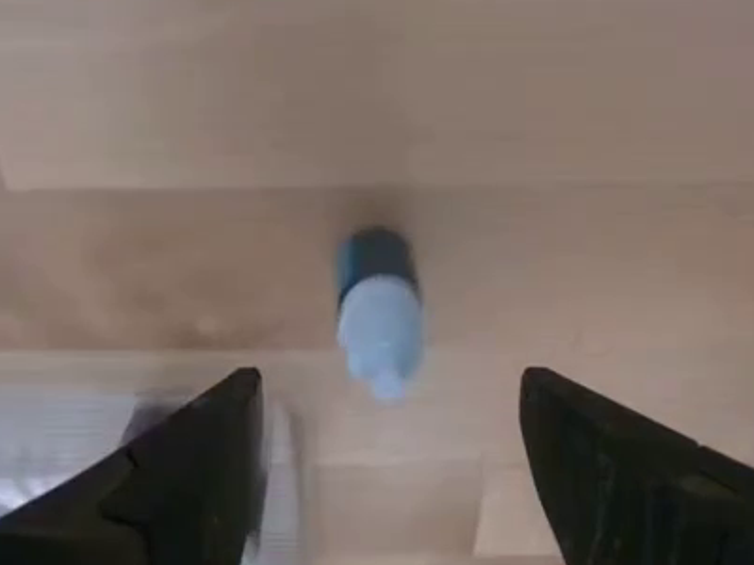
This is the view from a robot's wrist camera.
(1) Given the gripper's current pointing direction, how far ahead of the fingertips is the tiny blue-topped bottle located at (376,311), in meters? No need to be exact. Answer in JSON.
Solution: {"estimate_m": 0.02}
